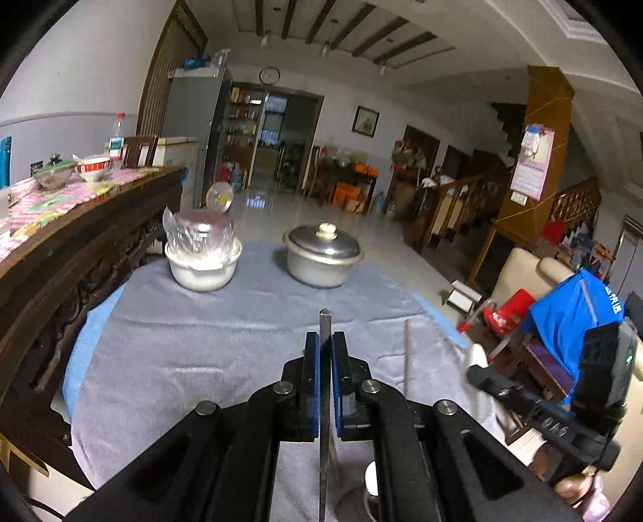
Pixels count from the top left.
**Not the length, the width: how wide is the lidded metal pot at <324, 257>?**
About 195mm, judging by the image.

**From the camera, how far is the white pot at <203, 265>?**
450mm.

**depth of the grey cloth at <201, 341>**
Roughly 385mm.

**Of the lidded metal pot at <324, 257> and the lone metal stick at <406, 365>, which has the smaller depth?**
It looks like the lone metal stick is nearer.

